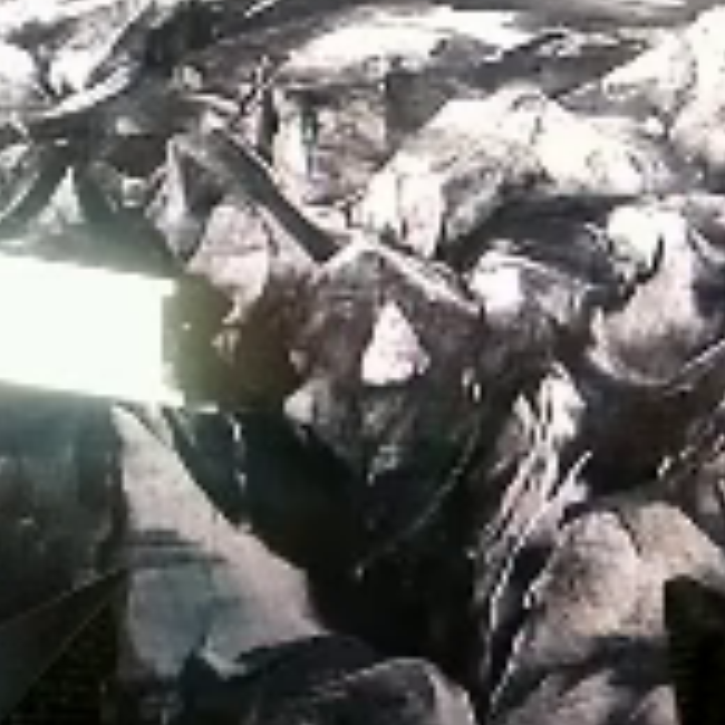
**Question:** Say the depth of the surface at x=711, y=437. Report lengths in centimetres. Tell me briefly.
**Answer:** The surface at x=711, y=437 lies at roughly 33 cm from the camera.

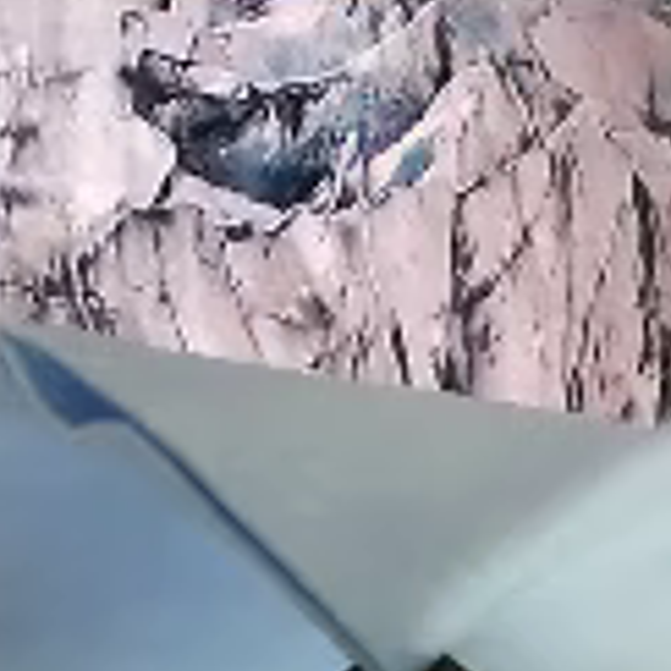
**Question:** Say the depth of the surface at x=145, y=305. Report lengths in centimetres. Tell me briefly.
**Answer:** The surface at x=145, y=305 lies at roughly 33 cm from the camera.

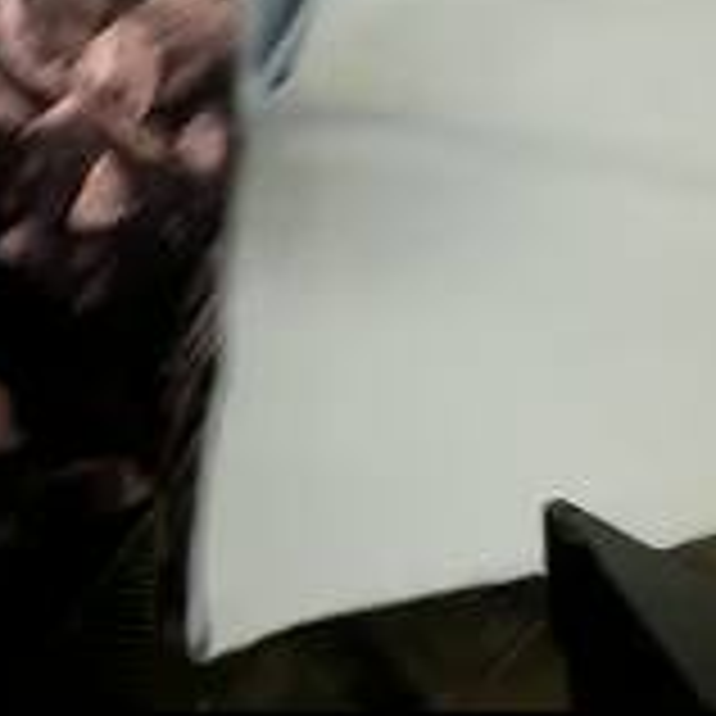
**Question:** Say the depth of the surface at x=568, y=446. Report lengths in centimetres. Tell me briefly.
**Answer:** The surface at x=568, y=446 lies at roughly 41 cm from the camera.

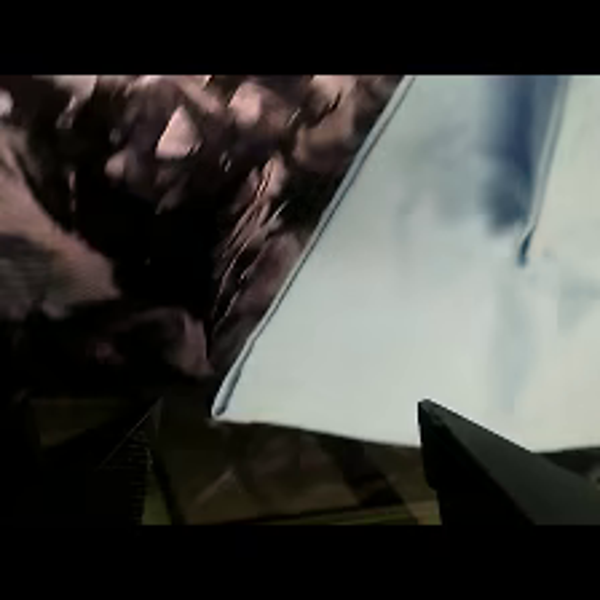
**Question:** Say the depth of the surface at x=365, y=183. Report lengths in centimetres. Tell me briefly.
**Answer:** The surface at x=365, y=183 lies at roughly 29 cm from the camera.

